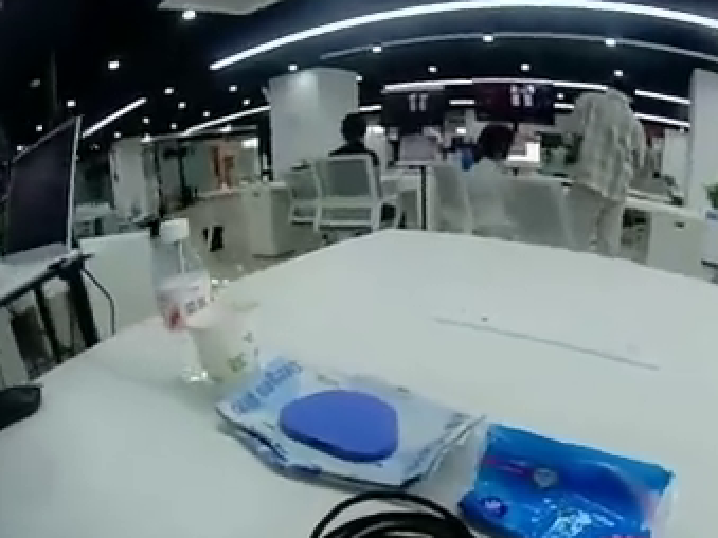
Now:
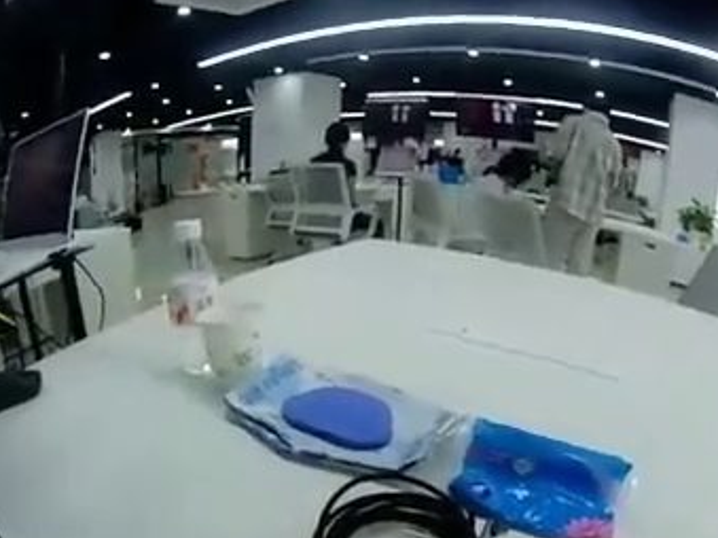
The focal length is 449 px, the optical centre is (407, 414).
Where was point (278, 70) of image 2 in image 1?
[292, 68]
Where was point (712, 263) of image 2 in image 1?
out of view
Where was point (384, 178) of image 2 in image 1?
[406, 168]
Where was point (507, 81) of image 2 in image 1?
[524, 65]
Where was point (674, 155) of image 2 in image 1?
[698, 132]
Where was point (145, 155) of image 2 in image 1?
[166, 160]
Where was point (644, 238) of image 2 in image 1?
[673, 217]
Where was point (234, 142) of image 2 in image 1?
[254, 142]
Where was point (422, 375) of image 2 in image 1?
[437, 372]
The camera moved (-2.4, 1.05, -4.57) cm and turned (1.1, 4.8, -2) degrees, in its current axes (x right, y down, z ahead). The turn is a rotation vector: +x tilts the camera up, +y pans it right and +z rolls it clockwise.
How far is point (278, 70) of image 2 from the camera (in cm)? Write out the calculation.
Same point in image 1: (292, 68)
Lens distortion: too large to triangulate
Depth ≈ 451.0 cm
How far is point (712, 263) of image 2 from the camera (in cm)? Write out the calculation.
Same point in image 1: out of view, so can't triangulate
Depth ≈ 131.4 cm
